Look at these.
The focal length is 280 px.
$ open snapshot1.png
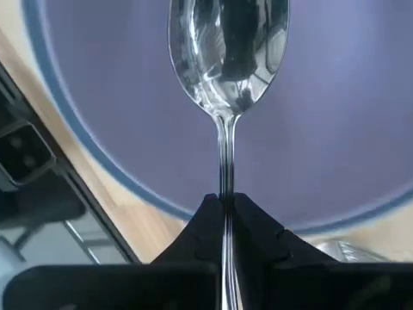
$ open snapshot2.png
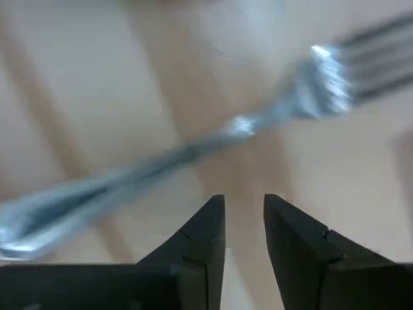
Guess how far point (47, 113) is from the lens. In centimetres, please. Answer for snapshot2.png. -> 10.2 cm or so.
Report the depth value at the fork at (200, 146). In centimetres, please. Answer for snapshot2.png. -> Somewhere near 11.3 cm.
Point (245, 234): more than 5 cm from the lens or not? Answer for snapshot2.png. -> Yes.
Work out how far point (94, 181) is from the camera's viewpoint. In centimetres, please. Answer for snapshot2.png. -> Its depth is about 10.8 cm.
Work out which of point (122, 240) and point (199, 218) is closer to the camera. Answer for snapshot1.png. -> Point (199, 218) is closer to the camera.
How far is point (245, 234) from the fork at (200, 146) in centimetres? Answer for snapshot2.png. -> That's roughly 4.5 cm.
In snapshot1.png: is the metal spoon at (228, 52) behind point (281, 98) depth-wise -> No.
